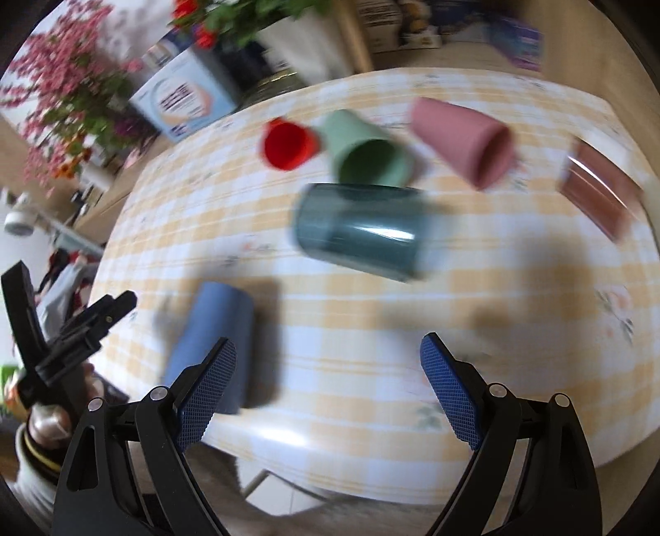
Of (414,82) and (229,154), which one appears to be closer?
(414,82)

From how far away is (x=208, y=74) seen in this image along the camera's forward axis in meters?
0.433

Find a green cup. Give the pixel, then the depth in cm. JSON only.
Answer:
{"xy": [367, 152], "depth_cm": 24.3}

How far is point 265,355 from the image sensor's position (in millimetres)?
220

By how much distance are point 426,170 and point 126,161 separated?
1.289 meters

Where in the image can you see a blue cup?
[211,340]

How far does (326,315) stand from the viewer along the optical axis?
0.215m

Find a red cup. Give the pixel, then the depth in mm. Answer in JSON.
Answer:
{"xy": [289, 142], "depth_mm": 295}

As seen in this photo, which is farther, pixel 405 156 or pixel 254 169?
pixel 254 169

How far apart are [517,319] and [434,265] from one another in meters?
0.085

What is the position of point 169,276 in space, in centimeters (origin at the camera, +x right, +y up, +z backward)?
(-22.3, -0.3, -31.6)

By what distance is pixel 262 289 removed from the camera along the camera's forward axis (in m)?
0.249

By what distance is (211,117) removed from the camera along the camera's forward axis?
564 millimetres

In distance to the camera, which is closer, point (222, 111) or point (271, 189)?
point (271, 189)

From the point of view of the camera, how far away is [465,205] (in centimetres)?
20.9

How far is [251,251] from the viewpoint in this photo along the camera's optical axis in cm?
27.4

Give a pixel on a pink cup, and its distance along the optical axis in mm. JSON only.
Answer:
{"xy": [462, 140], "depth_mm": 170}

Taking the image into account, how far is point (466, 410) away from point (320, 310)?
0.161 meters

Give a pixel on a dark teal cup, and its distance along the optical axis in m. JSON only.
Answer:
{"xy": [363, 231], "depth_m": 0.166}

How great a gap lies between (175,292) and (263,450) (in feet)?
0.752

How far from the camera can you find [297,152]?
0.305 m

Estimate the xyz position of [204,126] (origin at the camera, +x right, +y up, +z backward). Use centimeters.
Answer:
(-35.3, 42.8, -59.0)
